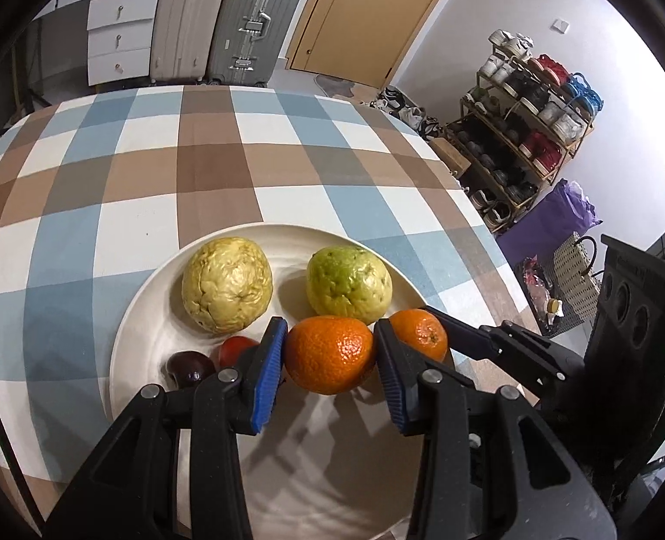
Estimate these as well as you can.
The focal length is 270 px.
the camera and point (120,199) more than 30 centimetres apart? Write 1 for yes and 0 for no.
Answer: 0
